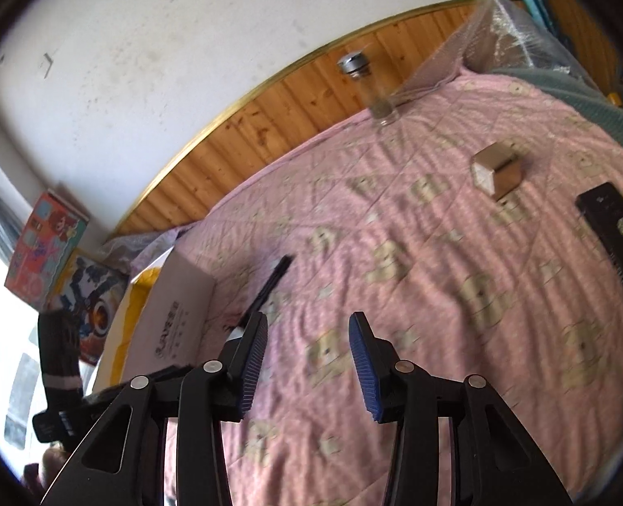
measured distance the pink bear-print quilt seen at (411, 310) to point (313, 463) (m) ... 0.19
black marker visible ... 1
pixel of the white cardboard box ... (178, 326)
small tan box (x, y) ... (497, 174)
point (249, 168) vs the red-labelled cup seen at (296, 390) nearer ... red-labelled cup not visible
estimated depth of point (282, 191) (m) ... 0.59
